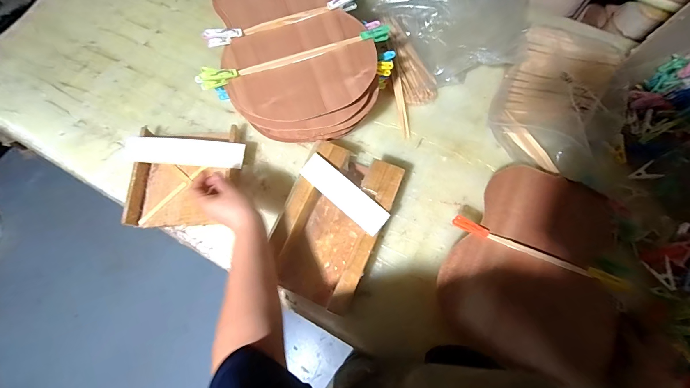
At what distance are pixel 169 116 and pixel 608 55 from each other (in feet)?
2.978

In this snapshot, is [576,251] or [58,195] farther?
[58,195]

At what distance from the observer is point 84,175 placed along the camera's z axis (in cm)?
62.6

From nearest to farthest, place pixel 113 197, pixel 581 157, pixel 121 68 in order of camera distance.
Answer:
pixel 581 157 → pixel 113 197 → pixel 121 68

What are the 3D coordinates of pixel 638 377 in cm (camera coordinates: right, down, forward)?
(40.4, 25.2, 40.5)

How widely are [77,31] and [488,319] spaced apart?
3.686 feet

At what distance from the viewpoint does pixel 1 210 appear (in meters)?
1.433

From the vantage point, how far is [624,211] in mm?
529

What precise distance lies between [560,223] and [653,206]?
0.188 m

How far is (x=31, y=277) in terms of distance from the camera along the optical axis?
1421 millimetres

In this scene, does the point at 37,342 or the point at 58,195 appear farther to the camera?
the point at 58,195

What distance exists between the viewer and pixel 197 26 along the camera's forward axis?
74.9 centimetres

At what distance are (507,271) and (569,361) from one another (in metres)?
0.137

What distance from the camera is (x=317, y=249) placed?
535 mm

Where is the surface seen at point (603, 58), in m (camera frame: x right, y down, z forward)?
(0.497, -0.260, 0.566)

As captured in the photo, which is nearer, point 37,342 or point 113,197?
point 113,197

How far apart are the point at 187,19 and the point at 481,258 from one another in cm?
88.3

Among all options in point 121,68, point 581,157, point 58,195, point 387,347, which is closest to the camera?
point 387,347

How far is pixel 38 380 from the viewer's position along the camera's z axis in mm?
1247

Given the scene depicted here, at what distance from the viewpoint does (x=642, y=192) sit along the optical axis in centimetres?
55.1

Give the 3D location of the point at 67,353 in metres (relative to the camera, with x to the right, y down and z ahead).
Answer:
(-1.269, 0.730, 1.348)

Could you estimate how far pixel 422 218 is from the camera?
0.559 meters

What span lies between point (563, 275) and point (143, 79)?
0.937m
